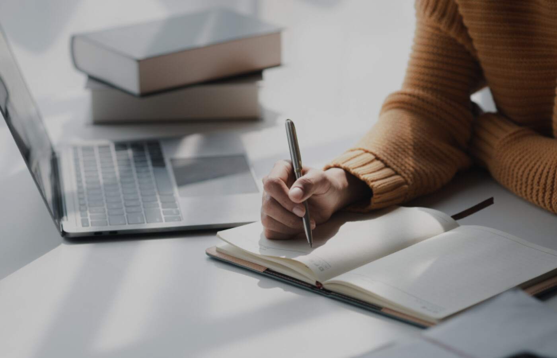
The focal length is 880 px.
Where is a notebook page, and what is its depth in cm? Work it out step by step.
Pixel: (346, 239)
Opposite edges: (222, 239), (456, 225)
Span in the image = √((456 − 222)² + (239 − 225)²) = 234 px
Actual span ≈ 20.7 cm
Depth = focal length × actual span ÷ span in the image = 880 × 20.7 ÷ 234 = 77.8 cm
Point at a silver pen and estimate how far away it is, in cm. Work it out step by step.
Pixel: (298, 172)
Opposite edges: (289, 119), (310, 246)
Span in the image = √((310 − 289)² + (246 − 119)²) = 129 px
Actual span ≈ 11.7 cm
Depth = focal length × actual span ÷ span in the image = 880 × 11.7 ÷ 129 = 79.8 cm
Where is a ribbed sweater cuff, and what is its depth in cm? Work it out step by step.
Pixel: (374, 178)
Opposite edges: (342, 154), (399, 203)
Span in the image = √((399 − 342)² + (203 − 154)²) = 75 px
Actual span ≈ 7.3 cm
Depth = focal length × actual span ÷ span in the image = 880 × 7.3 ÷ 75 = 85.7 cm
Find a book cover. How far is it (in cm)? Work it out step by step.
Pixel: (178, 51)
Opposite edges: (74, 61), (280, 40)
Span in the image = √((280 − 74)² + (61 − 40)²) = 207 px
Actual span ≈ 26.8 cm
Depth = focal length × actual span ÷ span in the image = 880 × 26.8 ÷ 207 = 113.9 cm
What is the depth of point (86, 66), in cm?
115.6
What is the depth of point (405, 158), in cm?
89.4
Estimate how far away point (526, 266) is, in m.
0.717
